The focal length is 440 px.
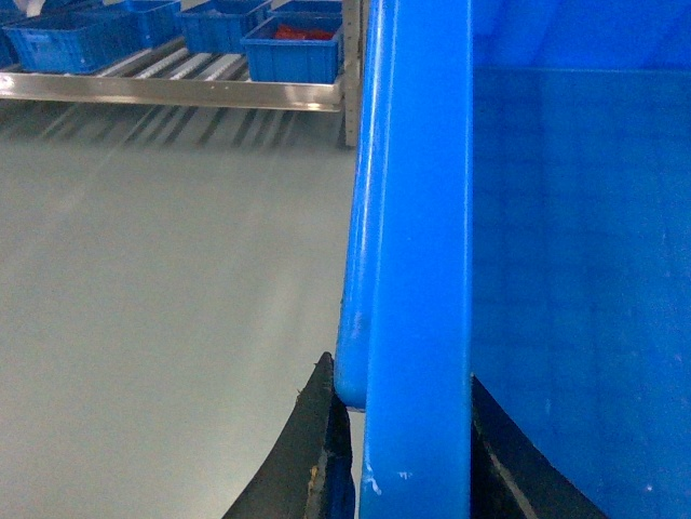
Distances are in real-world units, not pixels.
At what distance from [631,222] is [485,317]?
0.320 ft

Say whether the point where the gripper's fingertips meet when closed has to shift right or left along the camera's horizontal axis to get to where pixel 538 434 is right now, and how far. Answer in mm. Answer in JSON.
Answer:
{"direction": "right", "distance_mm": 71}

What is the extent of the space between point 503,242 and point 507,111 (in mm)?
83

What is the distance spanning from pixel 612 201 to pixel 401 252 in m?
0.220

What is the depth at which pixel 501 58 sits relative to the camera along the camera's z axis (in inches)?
10.25

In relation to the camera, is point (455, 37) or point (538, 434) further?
point (538, 434)

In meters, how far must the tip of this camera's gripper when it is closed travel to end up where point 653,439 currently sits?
0.177

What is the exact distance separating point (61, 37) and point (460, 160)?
1861mm

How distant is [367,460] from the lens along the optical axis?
0.062m

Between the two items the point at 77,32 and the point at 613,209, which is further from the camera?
the point at 77,32

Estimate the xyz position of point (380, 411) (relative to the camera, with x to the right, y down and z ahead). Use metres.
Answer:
(0.004, 0.021, 0.064)

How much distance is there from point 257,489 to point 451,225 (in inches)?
1.97

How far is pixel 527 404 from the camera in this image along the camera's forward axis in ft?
0.686

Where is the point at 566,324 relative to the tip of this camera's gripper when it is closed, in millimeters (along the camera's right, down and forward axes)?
(100, 6, 122)

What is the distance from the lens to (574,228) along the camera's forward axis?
23.6cm

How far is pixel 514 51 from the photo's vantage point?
0.254 meters

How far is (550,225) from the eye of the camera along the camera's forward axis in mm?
238

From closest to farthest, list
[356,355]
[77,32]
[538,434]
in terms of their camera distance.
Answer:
[356,355]
[538,434]
[77,32]

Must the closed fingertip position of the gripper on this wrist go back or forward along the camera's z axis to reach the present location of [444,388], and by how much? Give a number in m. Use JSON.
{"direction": "back", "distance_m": 0.036}

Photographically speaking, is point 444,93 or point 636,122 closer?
point 444,93

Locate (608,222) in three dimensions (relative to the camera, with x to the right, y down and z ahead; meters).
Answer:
(0.139, -0.026, 0.237)

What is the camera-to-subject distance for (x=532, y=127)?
25.5 cm

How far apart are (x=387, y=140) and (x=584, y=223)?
202 millimetres

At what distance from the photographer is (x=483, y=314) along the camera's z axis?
22.8cm

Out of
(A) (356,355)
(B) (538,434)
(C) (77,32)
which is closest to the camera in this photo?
(A) (356,355)

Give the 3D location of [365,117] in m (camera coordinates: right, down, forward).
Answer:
(0.002, -0.028, 0.079)

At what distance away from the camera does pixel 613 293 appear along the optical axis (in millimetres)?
225
